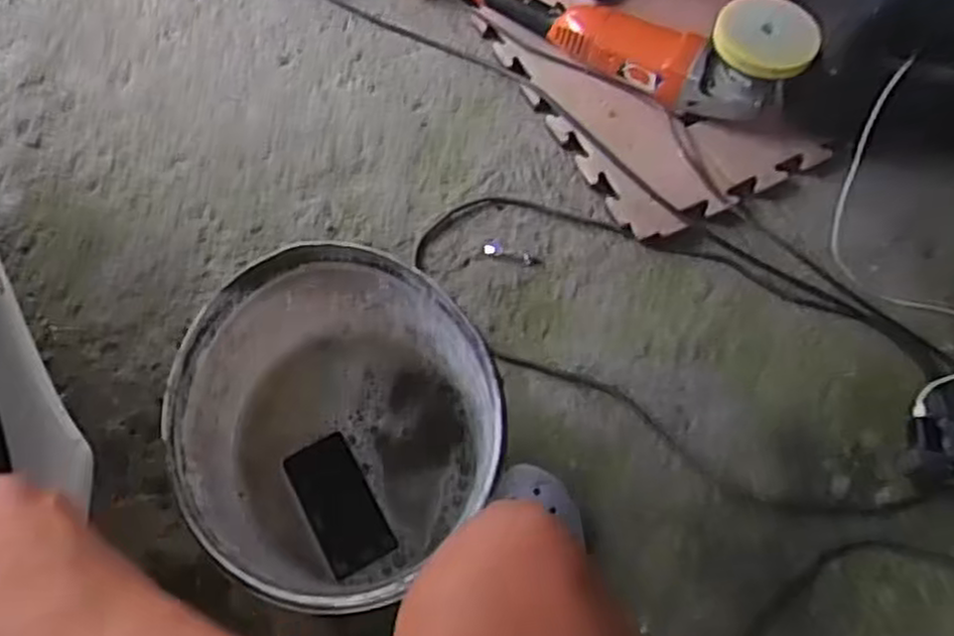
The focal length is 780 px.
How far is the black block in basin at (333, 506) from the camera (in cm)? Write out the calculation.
Endpoints: (308, 444), (368, 566)
True span: about 14.3 cm
Span in pixels = sqrt((368 - 308)^2 + (566 - 444)^2) = 136 px
Depth = focal length * true span / span in pixels = 780 * 14.3 / 136 = 82.0 cm
